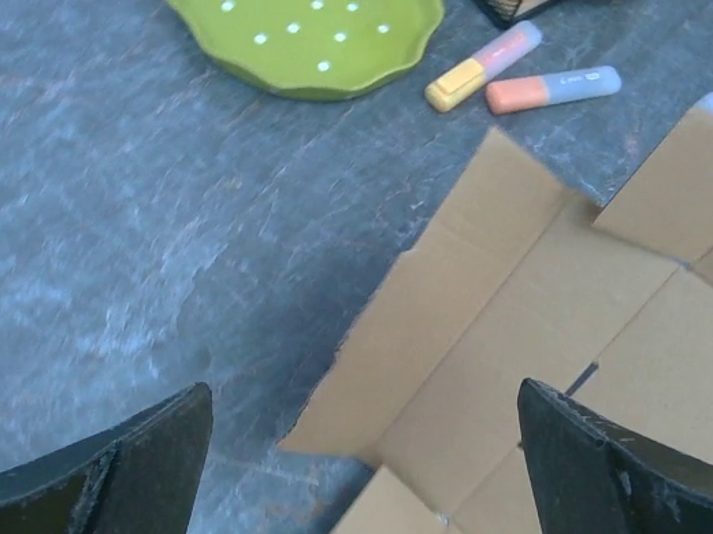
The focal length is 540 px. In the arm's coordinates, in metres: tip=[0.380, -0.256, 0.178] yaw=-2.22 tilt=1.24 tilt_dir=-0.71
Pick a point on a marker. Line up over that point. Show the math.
Marker: pixel (522, 39)
Going straight down, the gripper lands at: (319, 463)
Gap right in the picture ≈ 0.146 m
Gap up in the picture ≈ 0.318 m
Picture right, in the arm's axes = (cos(yaw), sin(yaw)) = (cos(-2.22), sin(-2.22)) = (-0.605, -0.797)
Picture up, in the arm's axes = (-sin(yaw), cos(yaw)) = (0.797, -0.605)
Move = gap right · picture right + gap up · picture up = 0.146 · (-0.605, -0.797) + 0.318 · (0.797, -0.605) = (0.165, -0.309) m
New position = tip + move = (0.380, -0.256) + (0.165, -0.309) = (0.545, -0.565) m
Length of the move = √(0.165² + (-0.309)²) = 0.350 m
Lined up already (within 0.02 m)? 0.350 ≥ 0.02, so no
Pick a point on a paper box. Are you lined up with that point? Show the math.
Paper box: pixel (678, 296)
Going straight down, the gripper lands at: (319, 463)
Gap right in the picture ≈ 0.148 m
Gap up in the picture ≈ 0.060 m
Picture right, in the arm's axes = (cos(yaw), sin(yaw)) = (cos(-2.22), sin(-2.22)) = (-0.605, -0.797)
Picture up, in the arm's axes = (-sin(yaw), cos(yaw)) = (0.797, -0.605)
Move = gap right · picture right + gap up · picture up = 0.148 · (-0.605, -0.797) + 0.060 · (0.797, -0.605) = (-0.042, -0.154) m
New position = tip + move = (0.380, -0.256) + (-0.042, -0.154) = (0.338, -0.410) m
Length of the move = √((-0.042)² + (-0.154)²) = 0.160 m
Lined up (within 0.02 m)? 0.160 ≥ 0.02, so no
